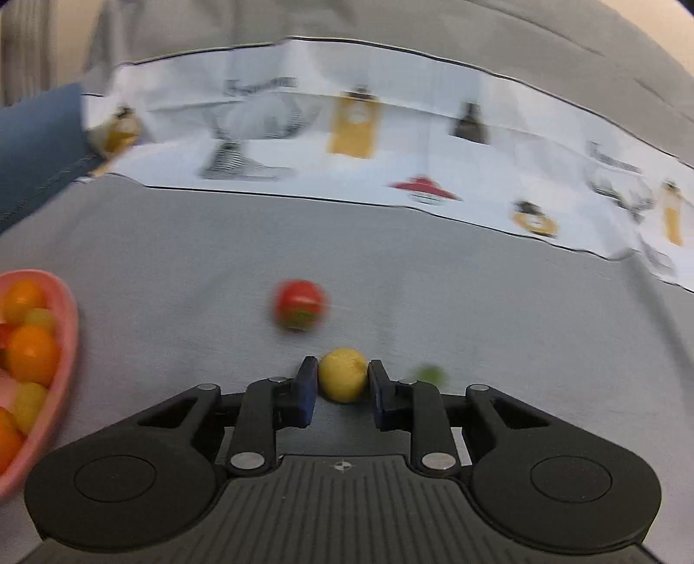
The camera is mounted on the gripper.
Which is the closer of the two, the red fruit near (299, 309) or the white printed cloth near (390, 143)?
I'd say the red fruit.
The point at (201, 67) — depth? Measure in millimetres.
Maybe 378 mm.
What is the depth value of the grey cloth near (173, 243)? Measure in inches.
The depth is 9.8 in.
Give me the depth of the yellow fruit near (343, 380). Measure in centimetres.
Roughly 13.2 cm.
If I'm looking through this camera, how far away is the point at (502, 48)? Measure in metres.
Its depth is about 0.353 m.
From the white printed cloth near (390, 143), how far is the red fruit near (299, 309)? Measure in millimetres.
It's about 330 mm.
